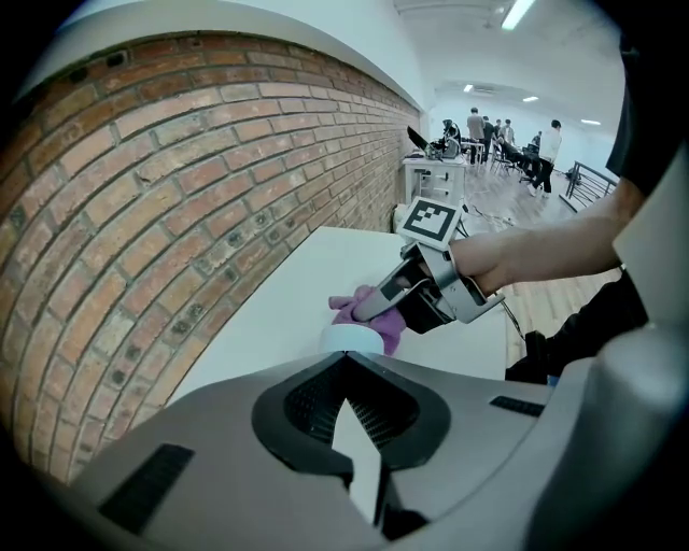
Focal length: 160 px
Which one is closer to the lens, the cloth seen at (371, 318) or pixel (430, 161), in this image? cloth seen at (371, 318)
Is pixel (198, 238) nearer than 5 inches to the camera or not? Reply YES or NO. NO
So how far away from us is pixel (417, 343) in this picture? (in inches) 11.0
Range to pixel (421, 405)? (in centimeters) 4.9
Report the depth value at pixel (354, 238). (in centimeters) 54.8
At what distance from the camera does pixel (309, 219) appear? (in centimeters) 58.6
